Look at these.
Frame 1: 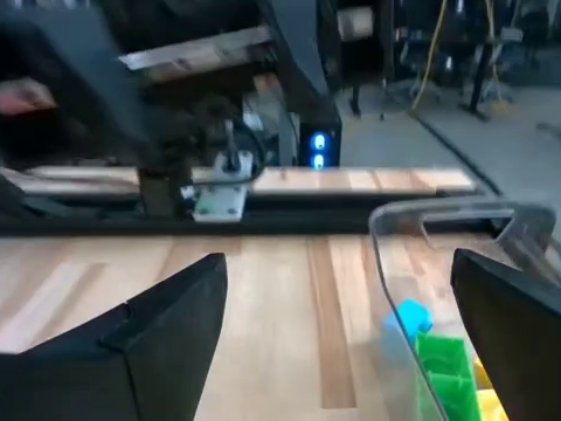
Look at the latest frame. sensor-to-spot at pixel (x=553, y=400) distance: 0.07 metres.
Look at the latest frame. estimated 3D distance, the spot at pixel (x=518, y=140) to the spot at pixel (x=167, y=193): 3.54 metres.
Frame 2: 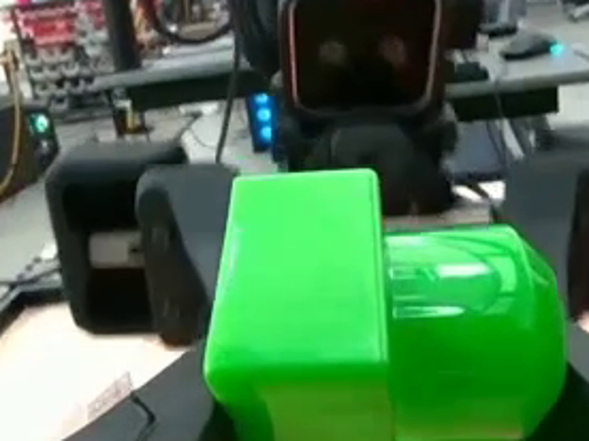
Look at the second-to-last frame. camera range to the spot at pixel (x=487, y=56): 3.71 metres.
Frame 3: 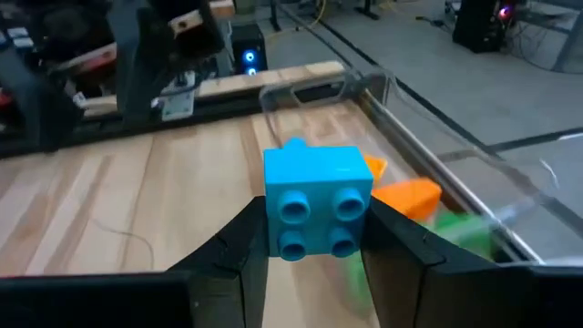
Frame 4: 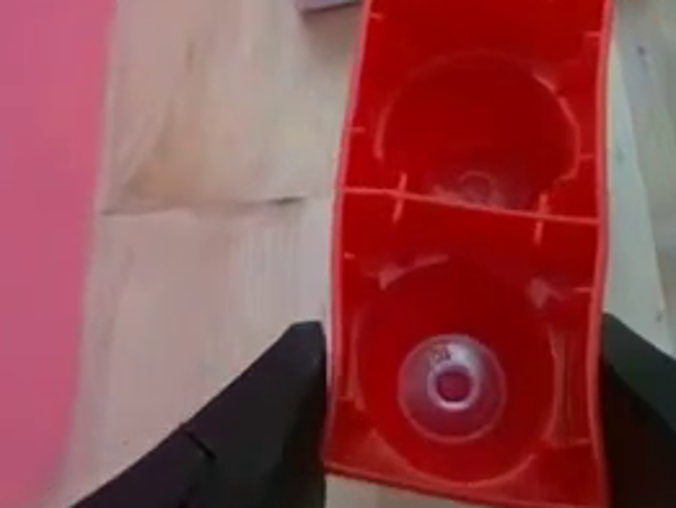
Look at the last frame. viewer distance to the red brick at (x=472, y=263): 0.09 metres.
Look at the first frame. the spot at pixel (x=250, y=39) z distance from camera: 0.17 metres.
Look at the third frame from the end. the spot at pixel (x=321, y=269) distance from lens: 0.07 metres.
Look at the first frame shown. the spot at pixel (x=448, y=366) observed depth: 0.22 metres.
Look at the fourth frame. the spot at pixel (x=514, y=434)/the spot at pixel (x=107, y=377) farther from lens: The spot at pixel (x=107, y=377).
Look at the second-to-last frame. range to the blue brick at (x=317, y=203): 0.09 metres.
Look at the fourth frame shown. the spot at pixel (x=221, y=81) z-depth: 0.15 metres.
